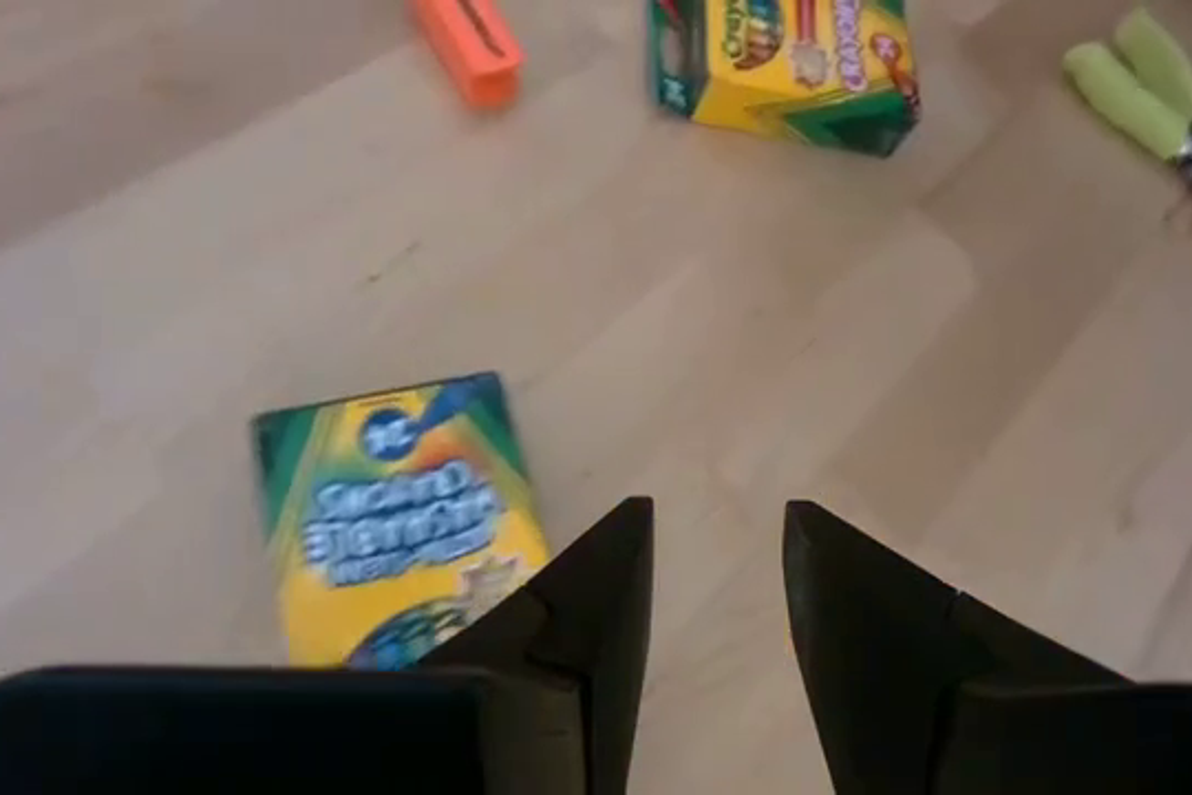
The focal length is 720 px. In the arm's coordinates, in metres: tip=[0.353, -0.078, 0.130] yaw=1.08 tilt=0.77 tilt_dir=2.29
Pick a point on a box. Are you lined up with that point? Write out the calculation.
Box: at (389, 520)
Going straight down, the gripper lands at: (549, 605)
Gap right in the image ≈ -0.052 m
Gap up in the image ≈ 0.020 m
Image right, in the arm's axes = (cos(yaw), sin(yaw)) = (cos(1.08), sin(1.08)) = (0.471, 0.882)
Image up, in the arm's axes = (-sin(yaw), cos(yaw)) = (-0.882, 0.471)
Move = gap right × image right + gap up × image up = -0.052 × (0.471, 0.882) + 0.020 × (-0.882, 0.471) = (-0.042, -0.036) m
Target = tip + move = (0.353, -0.078) + (-0.042, -0.036) = (0.311, -0.114) m
Length of the move = √((-0.042)² + (-0.036)²) = 0.055 m
Lined up (within 0.02 m)? 0.055 ≥ 0.02, so no
